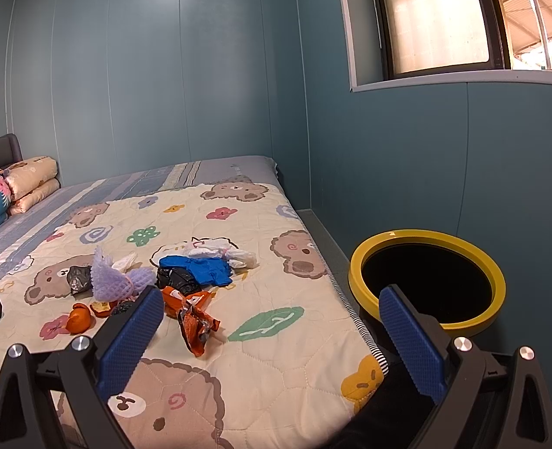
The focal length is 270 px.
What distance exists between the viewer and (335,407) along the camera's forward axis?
0.207 metres

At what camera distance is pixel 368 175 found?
3.400 ft

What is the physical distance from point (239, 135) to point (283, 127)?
1.056 feet

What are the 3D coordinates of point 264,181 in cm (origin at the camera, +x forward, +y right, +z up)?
(116.7, -5.0, 18.7)

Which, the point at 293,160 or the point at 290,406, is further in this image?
the point at 293,160

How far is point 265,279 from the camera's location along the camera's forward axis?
1.453ft

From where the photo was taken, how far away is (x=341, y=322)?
329mm

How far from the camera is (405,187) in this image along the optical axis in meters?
0.777

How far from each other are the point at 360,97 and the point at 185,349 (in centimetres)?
105.9

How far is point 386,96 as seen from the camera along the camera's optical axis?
0.779 metres

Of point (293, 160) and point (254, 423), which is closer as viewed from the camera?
point (254, 423)

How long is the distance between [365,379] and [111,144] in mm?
2147

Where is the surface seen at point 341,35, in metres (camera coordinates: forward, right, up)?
(0.986, 0.310, 0.864)

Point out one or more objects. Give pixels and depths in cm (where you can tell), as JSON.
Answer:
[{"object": "window", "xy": [436, 6]}, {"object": "yellow-rimmed bin", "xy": [428, 281], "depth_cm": 48.4}, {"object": "wrapper", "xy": [193, 318], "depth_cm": 31.2}]

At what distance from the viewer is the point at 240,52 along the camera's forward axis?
1.587 m

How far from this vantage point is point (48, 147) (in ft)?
5.272

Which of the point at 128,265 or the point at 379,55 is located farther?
the point at 379,55

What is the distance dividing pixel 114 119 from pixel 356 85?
1.708 m
